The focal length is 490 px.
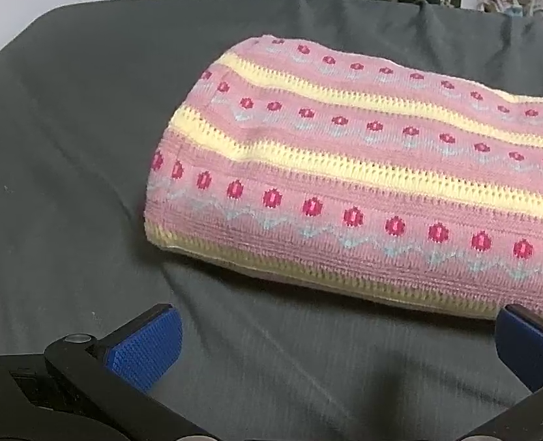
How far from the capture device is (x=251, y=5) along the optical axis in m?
0.407

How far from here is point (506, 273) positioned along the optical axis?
0.164 metres

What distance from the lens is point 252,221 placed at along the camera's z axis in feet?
0.625

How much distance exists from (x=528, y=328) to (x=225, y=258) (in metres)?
0.131

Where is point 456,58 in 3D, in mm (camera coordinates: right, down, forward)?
(130, -115, 309)

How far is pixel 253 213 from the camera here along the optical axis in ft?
0.624

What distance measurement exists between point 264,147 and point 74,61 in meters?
0.288

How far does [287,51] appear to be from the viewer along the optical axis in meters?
0.243

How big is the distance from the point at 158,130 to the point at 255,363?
0.176 m

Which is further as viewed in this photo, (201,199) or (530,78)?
(530,78)

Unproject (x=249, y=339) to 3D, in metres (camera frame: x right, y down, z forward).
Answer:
(-0.010, 0.052, 0.207)

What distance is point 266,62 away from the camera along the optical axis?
23.5 cm

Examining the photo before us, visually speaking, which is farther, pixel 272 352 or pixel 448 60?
pixel 448 60

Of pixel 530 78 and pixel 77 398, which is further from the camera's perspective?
pixel 530 78

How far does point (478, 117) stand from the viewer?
8.10 inches

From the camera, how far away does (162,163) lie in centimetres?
20.2

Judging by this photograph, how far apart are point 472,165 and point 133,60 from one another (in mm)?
299
